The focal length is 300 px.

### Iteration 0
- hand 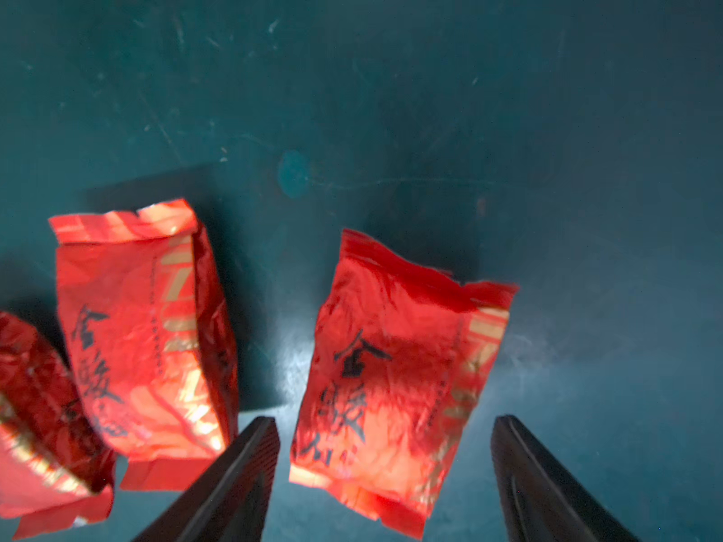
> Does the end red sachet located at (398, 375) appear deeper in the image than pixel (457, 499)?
No.
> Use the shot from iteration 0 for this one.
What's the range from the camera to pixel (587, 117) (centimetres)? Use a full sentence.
The camera is separated from pixel (587, 117) by 9.0 centimeters.

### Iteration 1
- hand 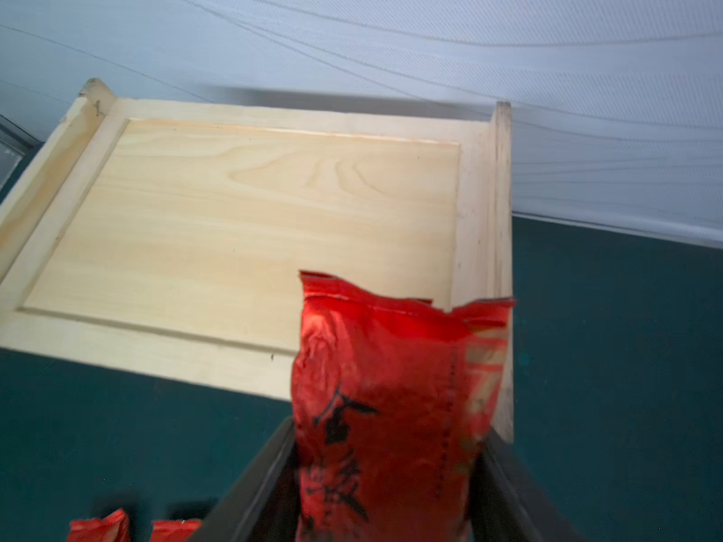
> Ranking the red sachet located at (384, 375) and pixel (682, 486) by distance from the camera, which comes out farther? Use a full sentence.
When the red sachet located at (384, 375) and pixel (682, 486) are compared by camera distance, the farther is pixel (682, 486).
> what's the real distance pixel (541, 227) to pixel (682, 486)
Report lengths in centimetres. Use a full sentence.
The distance from pixel (541, 227) to pixel (682, 486) is 29.1 centimeters.
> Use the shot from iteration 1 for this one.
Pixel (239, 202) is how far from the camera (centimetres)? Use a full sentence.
Pixel (239, 202) sits 20.8 centimeters from the camera.
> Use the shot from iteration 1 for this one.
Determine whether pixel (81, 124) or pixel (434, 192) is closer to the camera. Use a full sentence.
Between pixel (81, 124) and pixel (434, 192), the one that comes first in depth is pixel (434, 192).
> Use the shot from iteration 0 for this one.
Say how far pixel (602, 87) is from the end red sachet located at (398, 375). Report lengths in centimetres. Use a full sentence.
In the real scene, pixel (602, 87) and the end red sachet located at (398, 375) are separated by 10.1 centimeters, point to point.
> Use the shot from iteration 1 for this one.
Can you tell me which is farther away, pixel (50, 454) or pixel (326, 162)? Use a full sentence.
Of pixel (50, 454) and pixel (326, 162), the more distant from the viewpoint is pixel (50, 454).
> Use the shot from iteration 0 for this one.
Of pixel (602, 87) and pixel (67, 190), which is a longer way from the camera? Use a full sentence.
Of the pair pixel (602, 87) and pixel (67, 190), the one farther out is pixel (67, 190).
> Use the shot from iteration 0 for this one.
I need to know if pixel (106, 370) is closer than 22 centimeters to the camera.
Yes.
